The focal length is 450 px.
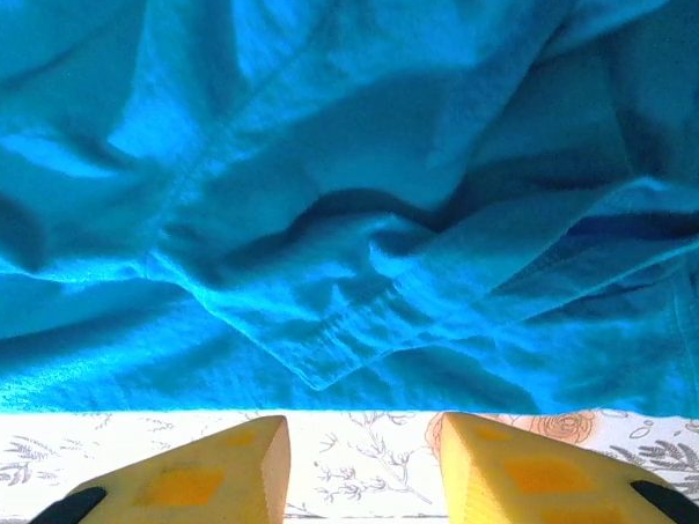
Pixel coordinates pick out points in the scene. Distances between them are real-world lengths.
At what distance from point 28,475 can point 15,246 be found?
15.6cm

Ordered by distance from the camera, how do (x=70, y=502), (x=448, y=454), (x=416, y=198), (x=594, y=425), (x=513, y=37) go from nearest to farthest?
(x=70, y=502) < (x=448, y=454) < (x=513, y=37) < (x=416, y=198) < (x=594, y=425)

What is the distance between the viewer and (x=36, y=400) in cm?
20.5

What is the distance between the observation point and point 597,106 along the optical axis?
143 millimetres

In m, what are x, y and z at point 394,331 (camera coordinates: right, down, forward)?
(0.016, 0.024, 0.157)

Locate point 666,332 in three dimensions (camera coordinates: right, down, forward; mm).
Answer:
(119, 26, 165)

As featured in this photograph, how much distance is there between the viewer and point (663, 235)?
0.147 metres

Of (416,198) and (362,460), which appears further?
(362,460)

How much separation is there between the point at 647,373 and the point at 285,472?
153 mm

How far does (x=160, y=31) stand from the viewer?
13.5 centimetres

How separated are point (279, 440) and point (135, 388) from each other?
0.145 meters

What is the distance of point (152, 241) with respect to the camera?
16.7 centimetres

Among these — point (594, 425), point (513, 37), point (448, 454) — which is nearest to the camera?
point (448, 454)

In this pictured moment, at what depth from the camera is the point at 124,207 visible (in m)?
0.167

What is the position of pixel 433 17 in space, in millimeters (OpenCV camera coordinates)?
(23, -68, 125)

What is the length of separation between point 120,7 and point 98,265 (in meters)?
0.088

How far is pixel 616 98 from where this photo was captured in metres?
0.142

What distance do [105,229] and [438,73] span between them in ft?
0.423

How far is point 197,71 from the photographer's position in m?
0.139

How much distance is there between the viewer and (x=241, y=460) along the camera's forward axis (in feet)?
0.234

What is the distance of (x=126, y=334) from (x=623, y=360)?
20.2 cm

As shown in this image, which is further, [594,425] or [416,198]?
[594,425]

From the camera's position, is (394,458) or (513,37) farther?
(394,458)
